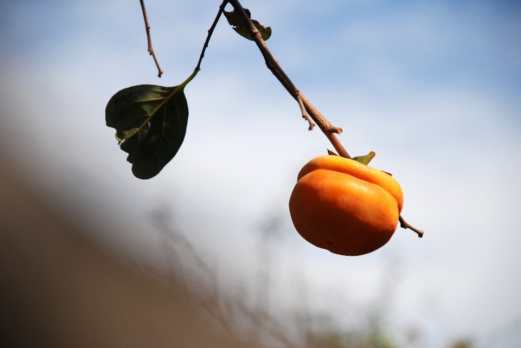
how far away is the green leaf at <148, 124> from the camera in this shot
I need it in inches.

17.8 in

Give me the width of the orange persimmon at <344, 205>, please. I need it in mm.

64 mm

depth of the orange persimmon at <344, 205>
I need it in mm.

382 mm

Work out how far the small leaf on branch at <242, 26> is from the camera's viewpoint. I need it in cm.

46.2 cm

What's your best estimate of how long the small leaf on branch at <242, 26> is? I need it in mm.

36 mm

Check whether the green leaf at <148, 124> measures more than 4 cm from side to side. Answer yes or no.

yes

